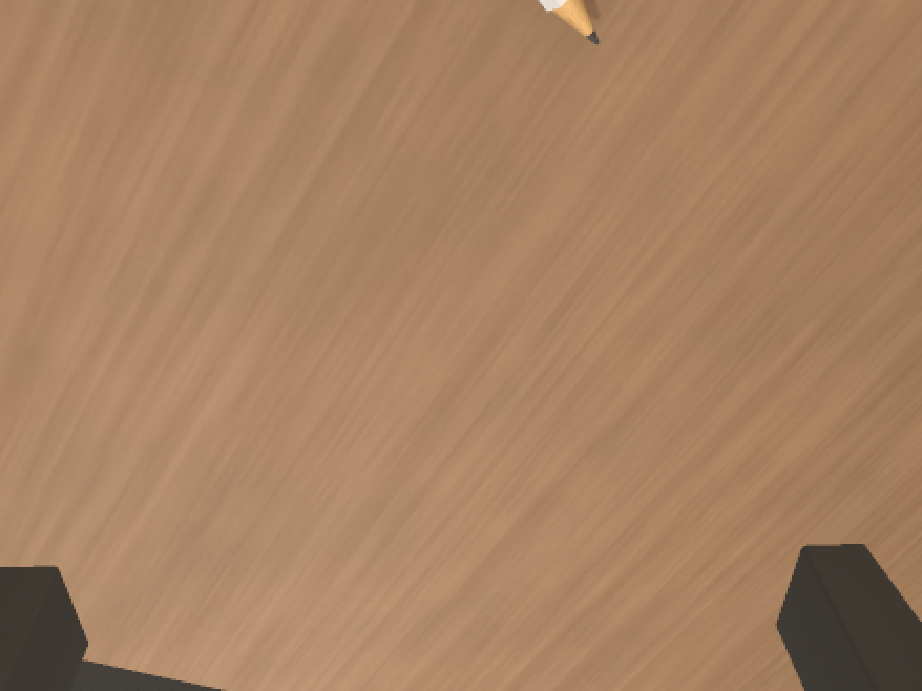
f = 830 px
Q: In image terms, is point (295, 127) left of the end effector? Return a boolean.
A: true
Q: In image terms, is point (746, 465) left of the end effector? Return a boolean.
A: false
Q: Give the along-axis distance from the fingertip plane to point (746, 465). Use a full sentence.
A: The forward distance from the fingertips along the gripper's axis to point (746, 465) is 13.3 centimeters.
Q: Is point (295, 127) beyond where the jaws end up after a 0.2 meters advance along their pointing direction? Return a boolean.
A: false
